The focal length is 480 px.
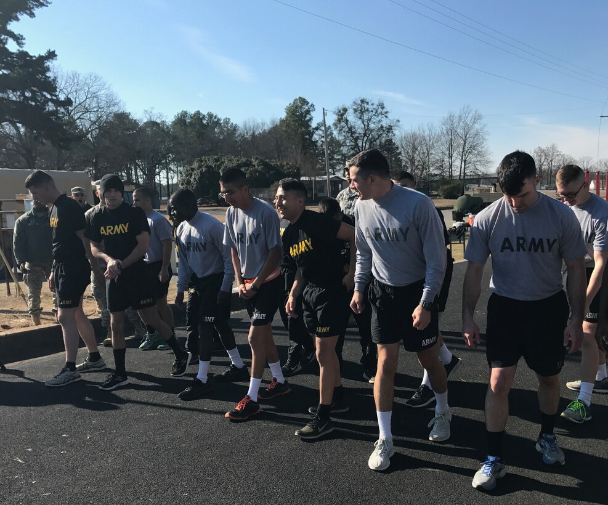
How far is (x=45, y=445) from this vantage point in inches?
145

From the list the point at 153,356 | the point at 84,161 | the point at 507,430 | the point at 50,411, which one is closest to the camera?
the point at 507,430

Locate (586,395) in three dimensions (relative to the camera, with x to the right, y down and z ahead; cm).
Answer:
(224, 113, 380)

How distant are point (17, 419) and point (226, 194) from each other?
2.67 meters

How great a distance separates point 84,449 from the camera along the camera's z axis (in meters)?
3.59

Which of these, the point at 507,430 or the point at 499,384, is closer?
the point at 499,384

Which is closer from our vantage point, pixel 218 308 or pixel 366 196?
pixel 366 196

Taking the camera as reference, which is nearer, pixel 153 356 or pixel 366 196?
pixel 366 196

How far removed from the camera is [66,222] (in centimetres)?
502

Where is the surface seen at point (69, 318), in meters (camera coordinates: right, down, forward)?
(-2.45, 0.69, 5.02)

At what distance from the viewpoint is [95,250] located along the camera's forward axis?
498 cm

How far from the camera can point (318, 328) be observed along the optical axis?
12.1 feet

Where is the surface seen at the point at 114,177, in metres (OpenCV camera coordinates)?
(-1.96, -0.78, 4.97)

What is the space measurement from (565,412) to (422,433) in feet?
3.75

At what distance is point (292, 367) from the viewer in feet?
16.9

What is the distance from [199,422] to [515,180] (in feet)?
9.97

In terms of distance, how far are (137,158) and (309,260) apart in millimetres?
60001

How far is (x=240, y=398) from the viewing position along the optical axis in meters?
4.48

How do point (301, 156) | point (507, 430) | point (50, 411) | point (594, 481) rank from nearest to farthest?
1. point (594, 481)
2. point (507, 430)
3. point (50, 411)
4. point (301, 156)

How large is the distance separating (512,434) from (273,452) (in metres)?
1.76

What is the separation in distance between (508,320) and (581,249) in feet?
1.94

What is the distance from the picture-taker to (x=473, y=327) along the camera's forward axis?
3.00 m

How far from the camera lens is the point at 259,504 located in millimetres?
2812
